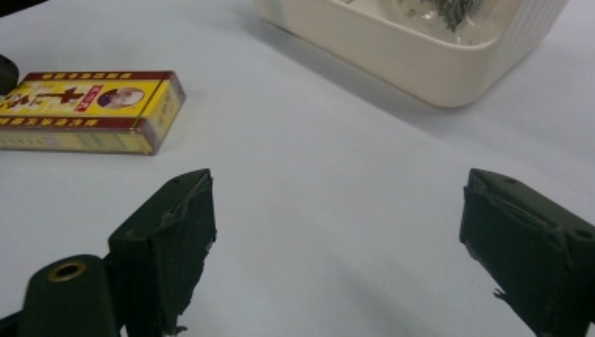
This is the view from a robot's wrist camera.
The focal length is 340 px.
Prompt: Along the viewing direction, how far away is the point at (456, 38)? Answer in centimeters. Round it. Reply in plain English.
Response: The camera is separated from the point at (456, 38) by 19 centimetres.

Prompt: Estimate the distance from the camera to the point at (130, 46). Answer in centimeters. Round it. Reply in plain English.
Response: The distance between the lens and the point at (130, 46) is 31 centimetres.

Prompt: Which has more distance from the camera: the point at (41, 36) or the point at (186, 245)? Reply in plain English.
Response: Between the point at (186, 245) and the point at (41, 36), the more distant from the lens is the point at (41, 36).

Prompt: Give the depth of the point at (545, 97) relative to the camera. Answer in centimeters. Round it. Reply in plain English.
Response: Measured from the camera, the point at (545, 97) is 21 centimetres away.

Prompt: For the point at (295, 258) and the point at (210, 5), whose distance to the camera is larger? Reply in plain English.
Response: Given the point at (295, 258) and the point at (210, 5), the farther one from the lens is the point at (210, 5).

